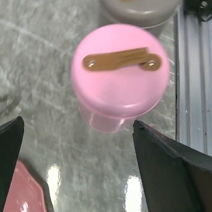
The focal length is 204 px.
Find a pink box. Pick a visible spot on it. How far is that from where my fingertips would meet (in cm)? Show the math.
Where the fingertips would meet: at (77, 124), depth ≈ 14.9 cm
Pink box: at (120, 78), depth ≈ 20.8 cm
Ahead = object depth − fingertip depth = 20.8 − 14.9 = 5.9 cm
Right of the fingertips ≈ 4.1 cm
Down from the fingertips ≈ -4.0 cm
Total distance = √(ahead² + right² + down²) = √(5.9² + 4.1² + (-4.0)²) = 8.2 cm
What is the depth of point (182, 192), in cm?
7.4
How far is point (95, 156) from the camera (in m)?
0.345
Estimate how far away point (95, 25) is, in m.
0.418
